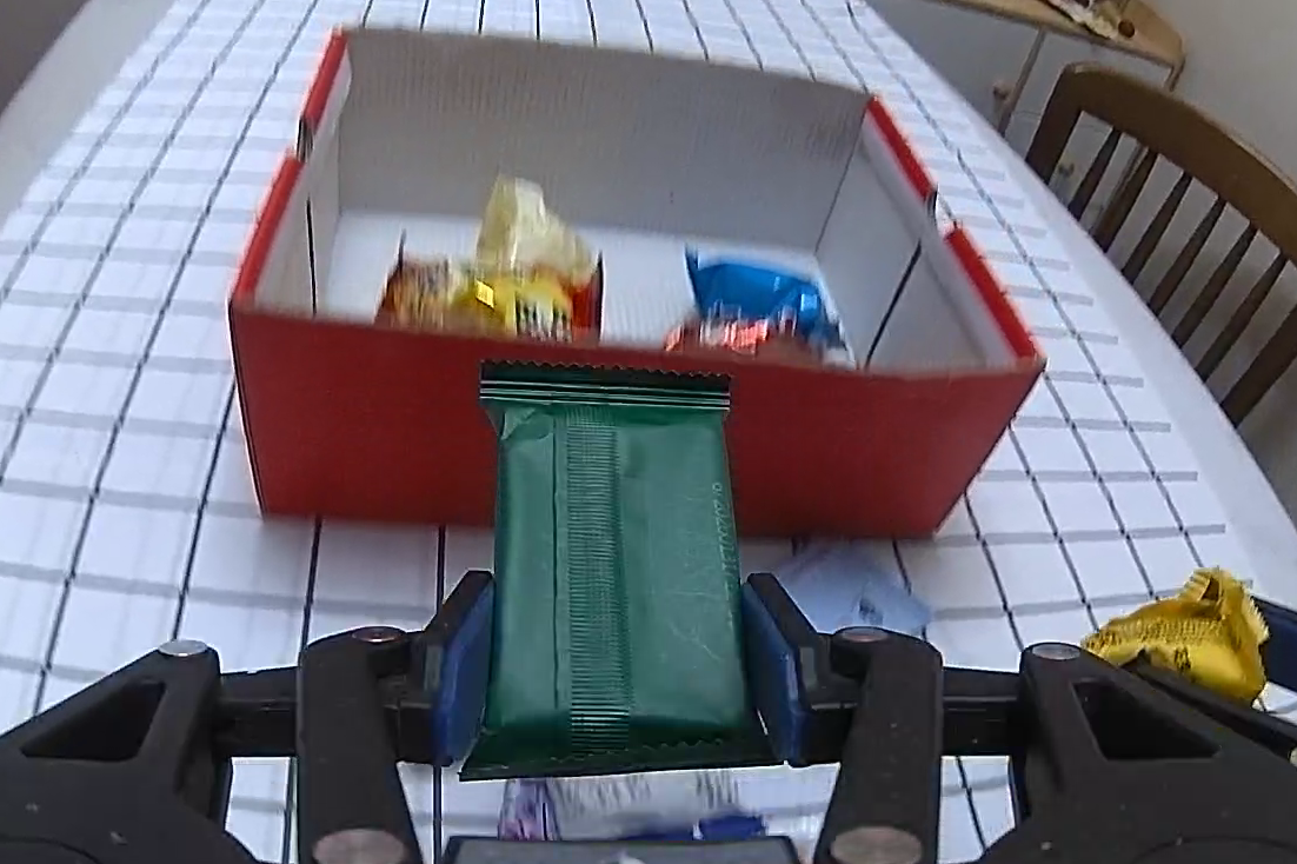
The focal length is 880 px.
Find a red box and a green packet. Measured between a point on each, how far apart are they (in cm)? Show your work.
Red box: at (849, 445), depth ≈ 30.3 cm
Green packet: at (612, 562), depth ≈ 14.8 cm
Difference across the image ≈ 8.2 cm
Depth difference = 30.3 − 14.8 = 15.5 cm
Straight-line distance = √(difference across the image² + depth difference²) = √(8.2² + 15.5²) = 17.5 cm
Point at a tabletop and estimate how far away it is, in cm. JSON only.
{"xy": [77, 351], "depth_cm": 34.7}
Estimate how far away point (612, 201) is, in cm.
46.6
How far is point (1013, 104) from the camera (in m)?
1.067
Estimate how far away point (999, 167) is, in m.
0.656
